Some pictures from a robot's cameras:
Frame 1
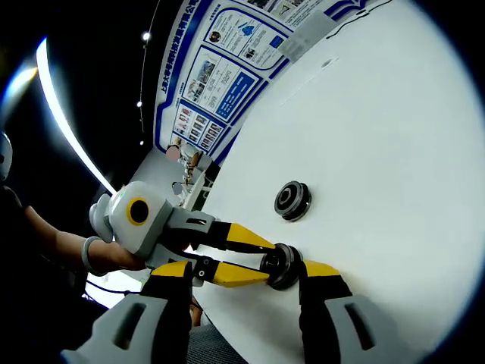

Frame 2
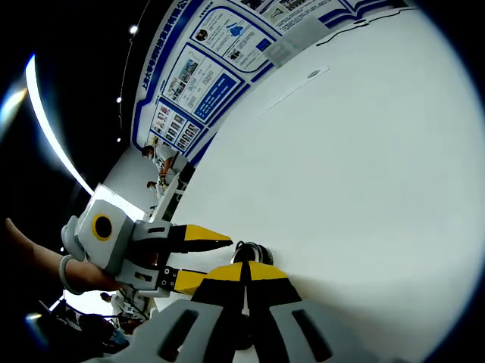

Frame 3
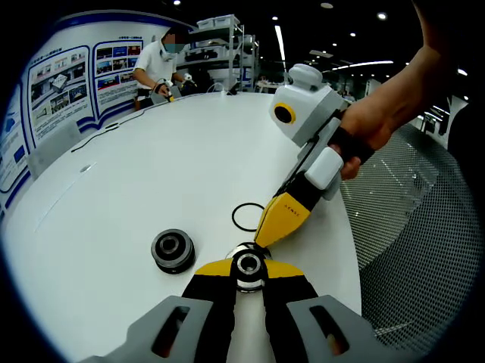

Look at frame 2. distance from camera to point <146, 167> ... 393.8 centimeters
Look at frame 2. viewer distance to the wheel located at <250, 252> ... 13.7 centimeters
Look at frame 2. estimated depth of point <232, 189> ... 29.6 centimeters
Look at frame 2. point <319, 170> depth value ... 15.0 centimeters
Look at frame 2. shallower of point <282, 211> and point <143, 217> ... Point <282, 211>
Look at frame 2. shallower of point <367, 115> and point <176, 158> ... Point <367, 115>
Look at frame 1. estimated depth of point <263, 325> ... 11.4 centimeters
